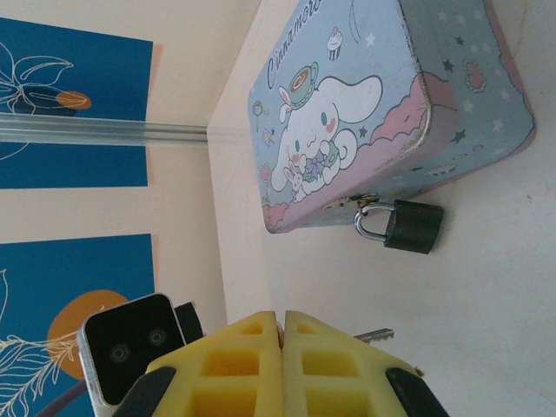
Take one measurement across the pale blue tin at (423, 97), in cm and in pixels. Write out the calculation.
True span ≈ 19.3 cm
Endpoints: (249, 123), (521, 83)
Span in the image = √((521 − 249)² + (123 − 83)²) = 275 px
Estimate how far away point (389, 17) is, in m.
0.144
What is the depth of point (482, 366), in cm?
19.1
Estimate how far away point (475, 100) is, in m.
0.144
